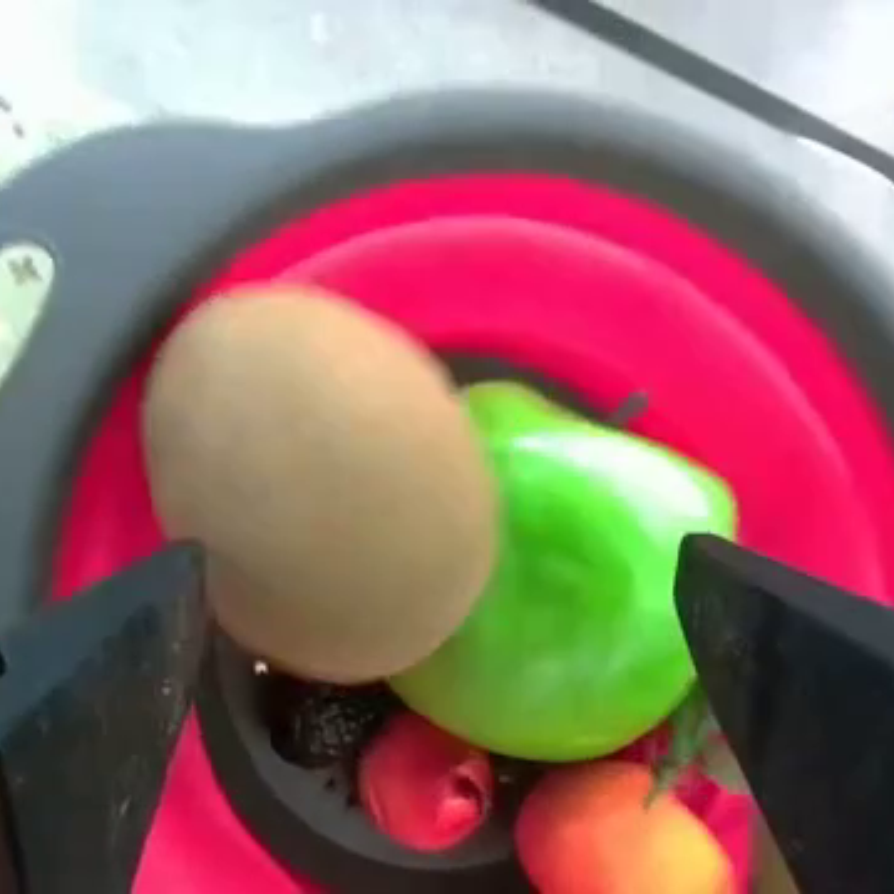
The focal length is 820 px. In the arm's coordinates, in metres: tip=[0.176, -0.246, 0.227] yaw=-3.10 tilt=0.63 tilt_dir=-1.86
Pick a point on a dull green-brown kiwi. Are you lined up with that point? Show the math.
Dull green-brown kiwi: at (309, 438)
Where the gripper would land, going straight down: (425, 588)
Gap right in the picture ≈ -0.020 m
Gap up in the picture ≈ 0.021 m
Picture right, in the arm's axes = (cos(yaw), sin(yaw)) = (cos(-3.10), sin(-3.10)) = (-0.999, -0.042)
Picture up, in the arm's axes = (-sin(yaw), cos(yaw)) = (0.042, -0.999)
Move = gap right × picture right + gap up × picture up = -0.020 × (-0.999, -0.042) + 0.021 × (0.042, -0.999) = (0.021, -0.020) m
Target = tip + move = (0.176, -0.246) + (0.021, -0.020) = (0.197, -0.266) m
Length of the move = √(0.021² + (-0.020)²) = 0.029 m
Lined up (within 0.02 m)? 0.029 ≥ 0.02, so no
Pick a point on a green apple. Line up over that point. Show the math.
Green apple: at (557, 671)
Where the gripper would land, going straight down: (425, 588)
Gap right in the picture ≈ 0.028 m
Gap up in the picture ≈ -0.013 m
Picture right, in the arm's axes = (cos(yaw), sin(yaw)) = (cos(-3.10), sin(-3.10)) = (-0.999, -0.042)
Picture up, in the arm's axes = (-sin(yaw), cos(yaw)) = (0.042, -0.999)
Move = gap right × picture right + gap up × picture up = 0.028 × (-0.999, -0.042) + (-0.013) × (0.042, -0.999) = (-0.029, 0.012) m
Target = tip + move = (0.176, -0.246) + (-0.029, 0.012) = (0.147, -0.234) m
Length of the move = √((-0.029)² + 0.012²) = 0.031 m
Already lined up (within 0.02 m)? 0.031 ≥ 0.02, so no
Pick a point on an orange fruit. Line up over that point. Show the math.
Orange fruit: at (607, 843)
Where the gripper would land, going straight down: (425, 588)
Gap right in the picture ≈ 0.043 m
Gap up in the picture ≈ -0.046 m
Picture right, in the arm's axes = (cos(yaw), sin(yaw)) = (cos(-3.10), sin(-3.10)) = (-0.999, -0.042)
Picture up, in the arm's axes = (-sin(yaw), cos(yaw)) = (0.042, -0.999)
Move = gap right × picture right + gap up × picture up = 0.043 × (-0.999, -0.042) + (-0.046) × (0.042, -0.999) = (-0.045, 0.044) m
Target = tip + move = (0.176, -0.246) + (-0.045, 0.044) = (0.131, -0.202) m
Length of the move = √((-0.045)² + 0.044²) = 0.063 m
Already lined up (within 0.02 m)? 0.063 ≥ 0.02, so no
